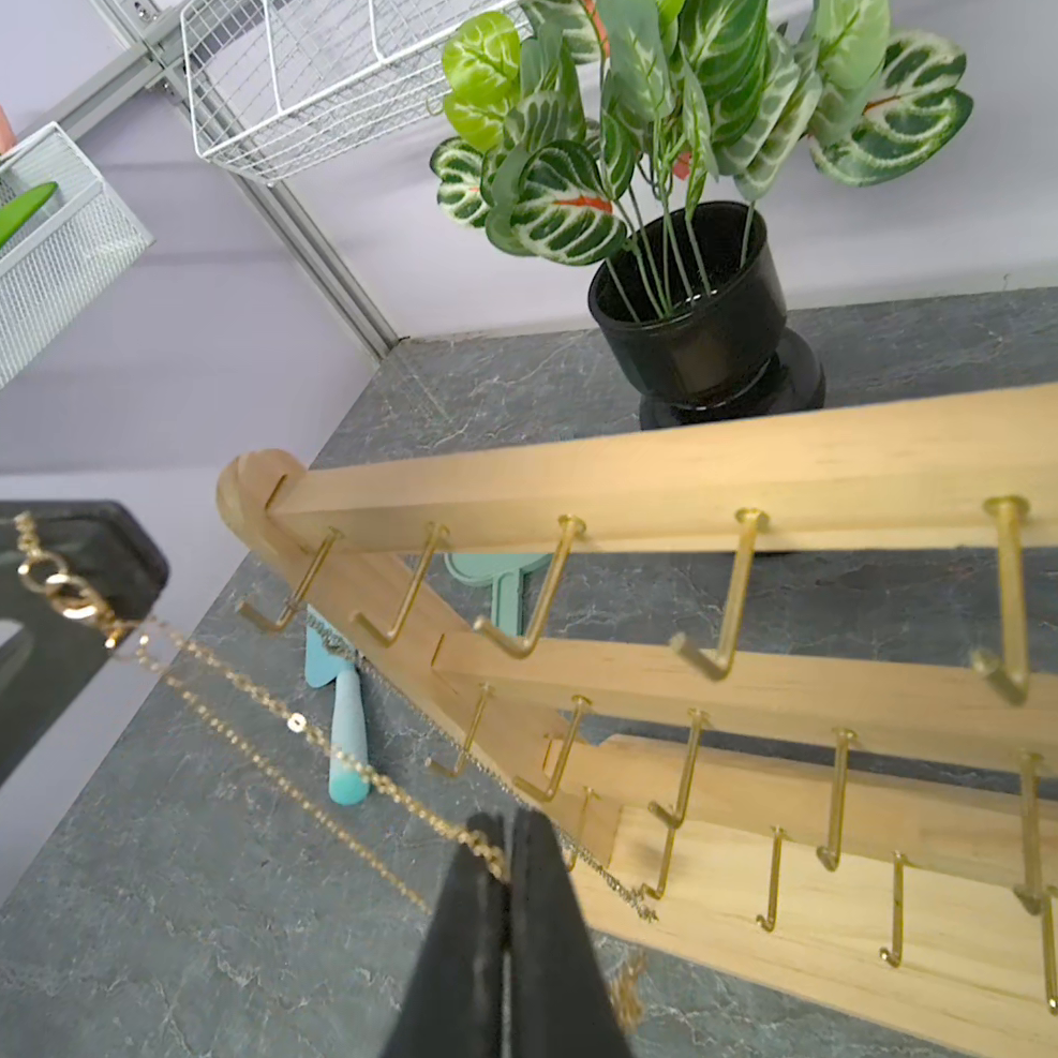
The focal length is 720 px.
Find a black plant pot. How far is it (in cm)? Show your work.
Pixel: (710, 363)
Opposite edges: (618, 361), (782, 297)
Apparent size = sqrt((782 - 618)^2 + (361 - 297)^2) = 176 px
Actual size: about 7.9 cm
Depth = focal length * actual size / apparent size = 720 * 7.9 / 176 = 32.3 cm
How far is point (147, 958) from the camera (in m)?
0.487
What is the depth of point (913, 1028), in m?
0.268
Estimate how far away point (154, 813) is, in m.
0.574
